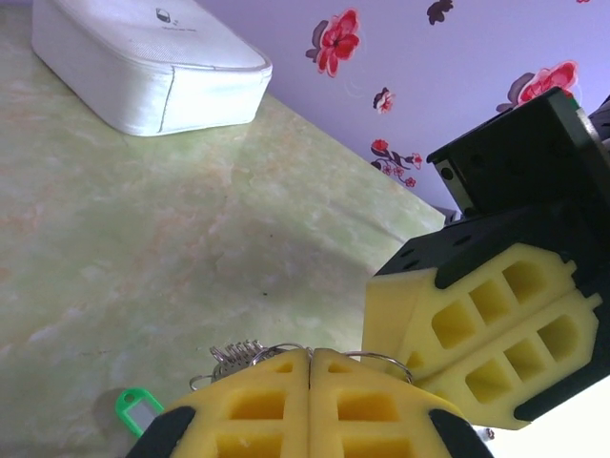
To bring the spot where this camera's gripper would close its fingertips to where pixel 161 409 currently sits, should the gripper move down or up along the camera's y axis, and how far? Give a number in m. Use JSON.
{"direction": "down", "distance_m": 0.090}

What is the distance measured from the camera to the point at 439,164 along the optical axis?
6.29 inches

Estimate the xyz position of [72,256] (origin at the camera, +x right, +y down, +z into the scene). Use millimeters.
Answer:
(-185, 22, 296)

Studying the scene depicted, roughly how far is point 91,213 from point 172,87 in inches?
6.94

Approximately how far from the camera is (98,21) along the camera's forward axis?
402 mm

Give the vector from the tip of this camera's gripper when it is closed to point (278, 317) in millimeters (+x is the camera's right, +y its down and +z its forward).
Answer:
(-25, 52, 252)

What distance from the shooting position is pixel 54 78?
17.72 inches

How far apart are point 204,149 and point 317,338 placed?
0.29m

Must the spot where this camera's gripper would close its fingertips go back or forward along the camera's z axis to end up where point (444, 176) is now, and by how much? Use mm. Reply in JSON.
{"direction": "forward", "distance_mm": 65}

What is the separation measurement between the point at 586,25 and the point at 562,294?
0.64 m

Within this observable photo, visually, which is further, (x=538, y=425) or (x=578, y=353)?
(x=538, y=425)

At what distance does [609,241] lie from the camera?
109 mm

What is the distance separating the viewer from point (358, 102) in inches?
28.10

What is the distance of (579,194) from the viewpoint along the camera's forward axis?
11.0cm

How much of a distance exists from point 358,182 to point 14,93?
1.528ft

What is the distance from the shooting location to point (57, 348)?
0.803 feet

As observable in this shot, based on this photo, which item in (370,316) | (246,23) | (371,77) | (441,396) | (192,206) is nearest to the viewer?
(441,396)

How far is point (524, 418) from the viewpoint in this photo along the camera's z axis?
0.10 meters

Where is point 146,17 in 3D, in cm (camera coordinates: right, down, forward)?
(-20.1, -26.6, 46.9)

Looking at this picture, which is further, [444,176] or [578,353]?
[444,176]

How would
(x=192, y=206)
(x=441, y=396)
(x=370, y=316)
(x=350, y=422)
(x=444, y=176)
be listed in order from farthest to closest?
(x=192, y=206) > (x=444, y=176) > (x=370, y=316) > (x=441, y=396) > (x=350, y=422)

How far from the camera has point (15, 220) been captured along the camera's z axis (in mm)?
296

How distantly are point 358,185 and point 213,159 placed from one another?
0.815 ft

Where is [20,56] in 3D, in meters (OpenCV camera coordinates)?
(-0.346, -0.209, 0.451)

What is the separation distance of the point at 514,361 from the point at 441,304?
30 millimetres

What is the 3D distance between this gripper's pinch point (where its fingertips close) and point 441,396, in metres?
0.04

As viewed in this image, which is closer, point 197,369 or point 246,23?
point 197,369
